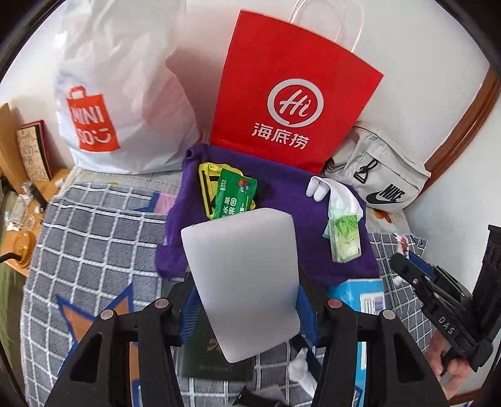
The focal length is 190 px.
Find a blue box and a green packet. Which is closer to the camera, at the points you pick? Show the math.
Blue box: at (363, 297), depth ≈ 22.1 cm
Green packet: at (236, 196), depth ≈ 26.0 cm
Depths: 22.1 < 26.0
Closer to the camera: blue box
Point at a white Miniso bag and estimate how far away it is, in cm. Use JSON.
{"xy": [119, 94], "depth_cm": 13.8}
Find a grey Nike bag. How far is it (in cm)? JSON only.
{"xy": [379, 178], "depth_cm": 34.9}
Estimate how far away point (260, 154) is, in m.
0.334
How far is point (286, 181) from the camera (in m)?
0.355
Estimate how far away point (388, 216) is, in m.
0.444
